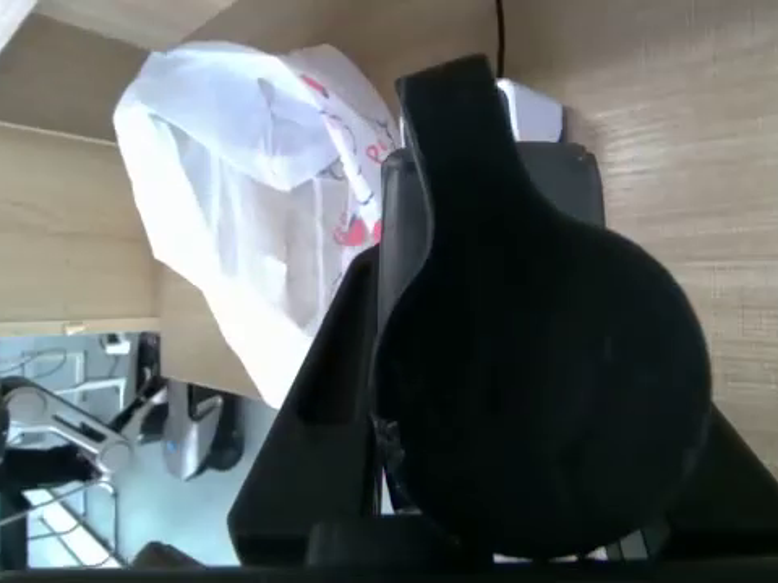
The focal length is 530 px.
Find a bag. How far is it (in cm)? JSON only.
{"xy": [258, 130], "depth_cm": 51.3}
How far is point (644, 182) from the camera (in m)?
0.325
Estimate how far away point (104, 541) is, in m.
2.799
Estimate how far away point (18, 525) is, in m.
2.590
